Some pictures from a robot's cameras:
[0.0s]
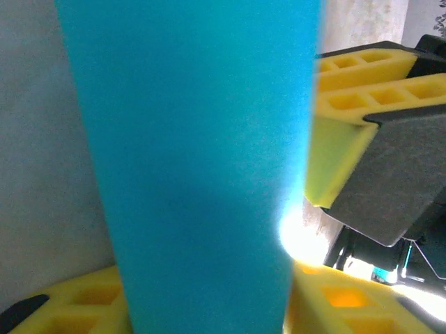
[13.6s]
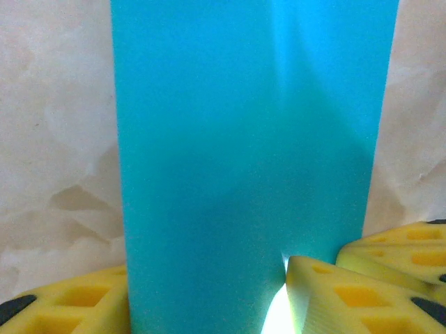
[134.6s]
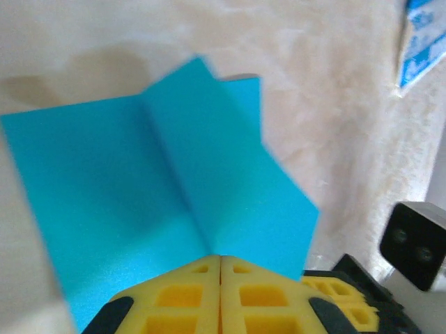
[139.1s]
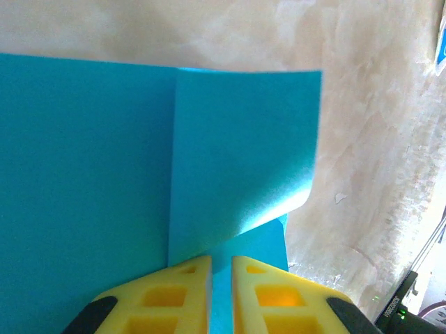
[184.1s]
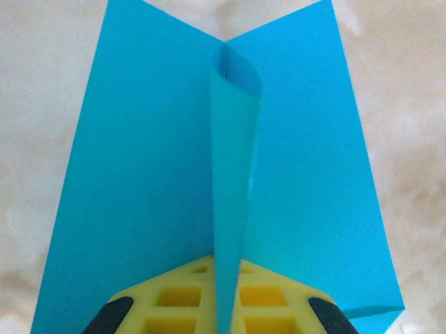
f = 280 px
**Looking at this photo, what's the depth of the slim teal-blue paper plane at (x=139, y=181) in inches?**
3.6 inches

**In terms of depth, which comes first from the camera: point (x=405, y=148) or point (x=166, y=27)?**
Point (x=166, y=27)

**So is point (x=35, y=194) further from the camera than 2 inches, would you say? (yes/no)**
Yes

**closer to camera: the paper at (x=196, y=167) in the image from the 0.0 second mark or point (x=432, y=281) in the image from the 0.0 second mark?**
The paper at (x=196, y=167) in the image from the 0.0 second mark

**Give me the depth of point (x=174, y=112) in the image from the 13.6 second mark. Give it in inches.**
2.4 inches

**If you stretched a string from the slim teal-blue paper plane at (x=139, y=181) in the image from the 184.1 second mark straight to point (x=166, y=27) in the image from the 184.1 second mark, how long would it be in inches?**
2.1 inches

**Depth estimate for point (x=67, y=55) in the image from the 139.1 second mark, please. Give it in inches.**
2.0 inches

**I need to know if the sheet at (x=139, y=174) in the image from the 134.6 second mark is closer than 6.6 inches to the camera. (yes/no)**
Yes

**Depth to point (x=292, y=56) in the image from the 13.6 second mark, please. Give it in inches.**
2.9 inches

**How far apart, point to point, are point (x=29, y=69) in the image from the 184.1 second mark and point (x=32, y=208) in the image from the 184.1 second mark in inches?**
1.8 inches

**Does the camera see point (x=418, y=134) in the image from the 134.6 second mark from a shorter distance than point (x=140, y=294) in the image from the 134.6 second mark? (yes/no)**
No

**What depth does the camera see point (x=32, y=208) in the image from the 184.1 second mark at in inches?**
3.7 inches

